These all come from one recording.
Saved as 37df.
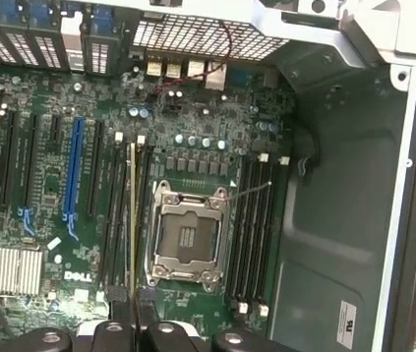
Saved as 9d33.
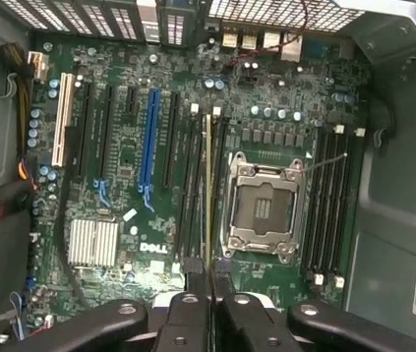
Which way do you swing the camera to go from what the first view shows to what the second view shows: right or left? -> Left
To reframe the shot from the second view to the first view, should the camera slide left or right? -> Right
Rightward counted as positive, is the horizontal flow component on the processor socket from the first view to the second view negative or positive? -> Positive
